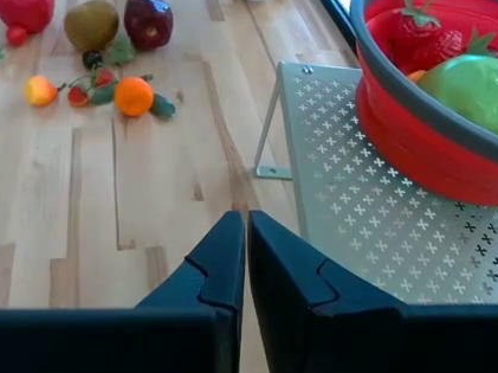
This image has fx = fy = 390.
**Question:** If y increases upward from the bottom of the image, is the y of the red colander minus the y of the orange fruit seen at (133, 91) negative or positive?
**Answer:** negative

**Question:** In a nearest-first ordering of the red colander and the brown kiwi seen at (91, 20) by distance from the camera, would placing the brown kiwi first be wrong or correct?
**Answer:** wrong

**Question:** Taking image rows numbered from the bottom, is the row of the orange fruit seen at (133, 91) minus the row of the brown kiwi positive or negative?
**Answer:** negative

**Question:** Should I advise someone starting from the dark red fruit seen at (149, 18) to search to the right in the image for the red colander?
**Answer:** yes

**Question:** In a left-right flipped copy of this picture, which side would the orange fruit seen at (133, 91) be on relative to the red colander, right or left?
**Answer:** right

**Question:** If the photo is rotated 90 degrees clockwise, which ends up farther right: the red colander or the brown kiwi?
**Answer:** the brown kiwi

